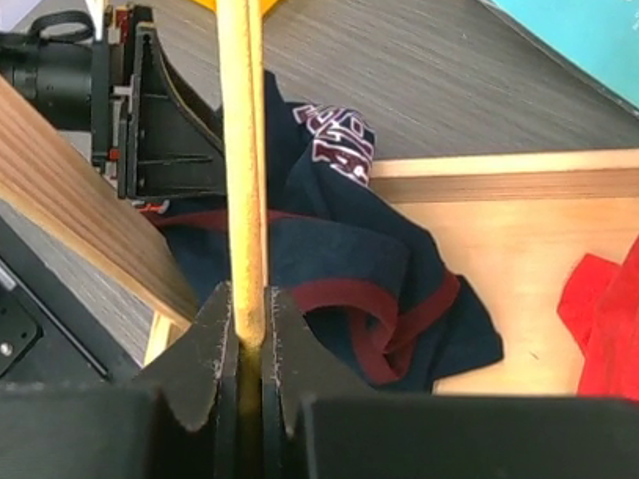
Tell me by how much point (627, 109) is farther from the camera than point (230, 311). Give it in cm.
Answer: 38.5 centimetres
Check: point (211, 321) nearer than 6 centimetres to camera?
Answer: No
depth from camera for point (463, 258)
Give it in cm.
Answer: 50.8 centimetres
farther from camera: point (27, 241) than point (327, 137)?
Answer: Yes
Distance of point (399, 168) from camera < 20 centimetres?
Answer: No
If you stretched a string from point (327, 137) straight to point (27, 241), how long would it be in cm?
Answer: 37.2 centimetres
